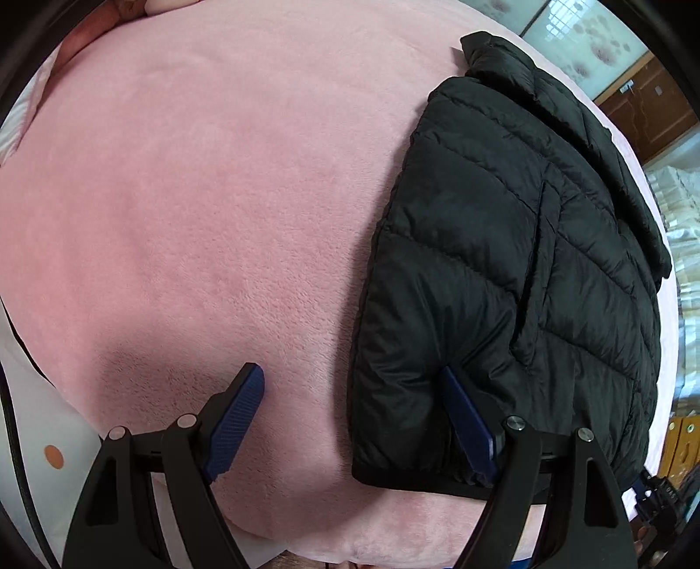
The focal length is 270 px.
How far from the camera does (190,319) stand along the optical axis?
113 millimetres

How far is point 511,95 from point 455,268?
0.24 meters

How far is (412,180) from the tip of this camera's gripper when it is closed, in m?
0.11

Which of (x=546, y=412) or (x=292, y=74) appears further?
(x=292, y=74)

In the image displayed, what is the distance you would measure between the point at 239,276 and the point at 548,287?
178mm

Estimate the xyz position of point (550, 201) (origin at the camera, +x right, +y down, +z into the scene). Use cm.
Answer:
(15.5, -7.3, 15.4)

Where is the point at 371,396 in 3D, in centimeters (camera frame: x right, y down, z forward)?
(1.0, 4.1, 10.7)

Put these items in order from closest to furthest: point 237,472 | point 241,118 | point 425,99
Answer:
point 237,472 → point 241,118 → point 425,99

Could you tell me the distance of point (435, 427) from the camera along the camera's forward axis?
0.346 ft

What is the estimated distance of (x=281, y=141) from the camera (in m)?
0.14

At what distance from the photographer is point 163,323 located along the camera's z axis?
0.11 metres

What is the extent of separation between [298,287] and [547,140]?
26.0cm

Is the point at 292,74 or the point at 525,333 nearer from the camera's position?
the point at 525,333

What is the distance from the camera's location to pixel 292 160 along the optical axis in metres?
0.14

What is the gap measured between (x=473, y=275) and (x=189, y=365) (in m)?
0.14

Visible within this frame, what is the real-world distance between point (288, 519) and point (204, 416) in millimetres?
82

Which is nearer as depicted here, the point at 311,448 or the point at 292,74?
the point at 311,448

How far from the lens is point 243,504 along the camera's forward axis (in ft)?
0.32

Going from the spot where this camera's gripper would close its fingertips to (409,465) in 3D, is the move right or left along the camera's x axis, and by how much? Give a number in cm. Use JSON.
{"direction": "right", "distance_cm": 2.7}

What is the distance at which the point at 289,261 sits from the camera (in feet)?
0.43

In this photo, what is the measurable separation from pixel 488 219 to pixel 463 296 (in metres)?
0.05

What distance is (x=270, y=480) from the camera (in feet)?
0.34

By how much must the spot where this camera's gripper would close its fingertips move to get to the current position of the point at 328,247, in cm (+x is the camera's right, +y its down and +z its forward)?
(-1.0, -6.1, 0.6)

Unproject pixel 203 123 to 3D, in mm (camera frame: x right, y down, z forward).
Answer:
(-100, -120, 137)

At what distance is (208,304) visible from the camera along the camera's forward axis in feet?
0.38

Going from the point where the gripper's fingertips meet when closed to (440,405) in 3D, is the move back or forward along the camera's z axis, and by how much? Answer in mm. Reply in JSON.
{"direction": "back", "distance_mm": 21}

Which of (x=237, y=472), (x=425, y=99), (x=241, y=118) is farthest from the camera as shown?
(x=425, y=99)
